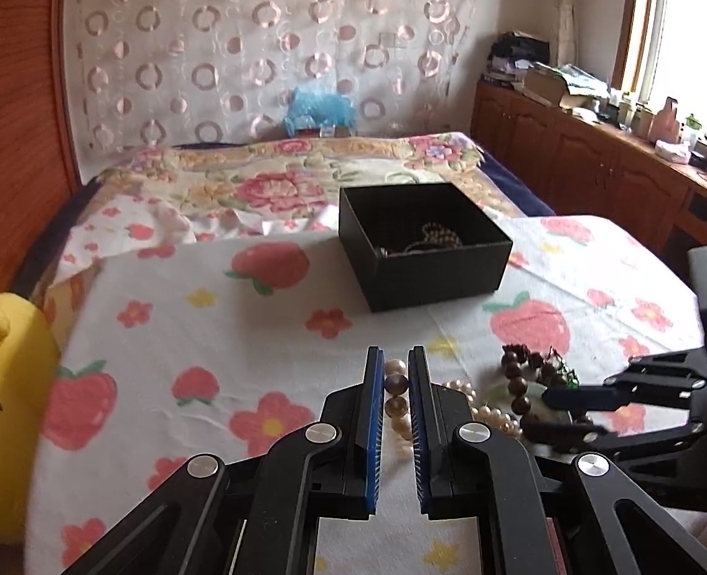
Which lies at the greater depth: the point at (475, 98) or the point at (528, 478)?
=> point at (475, 98)
From the camera, how far is the point at (681, 200)? Answer in mm.
=> 958
How much distance lies between the point at (681, 200) and the point at (528, 478), point to point? Answer in mm.
=> 1471
does the point at (533, 329) exceed 500 mm in distance from the camera
Yes or no?
=> no
How far does the point at (689, 118) lie from the point of view of this shot? Answer in mm.
=> 1027
Identify whichever of the point at (318, 265) and the point at (490, 489) lies farther from the camera.
=> point at (318, 265)
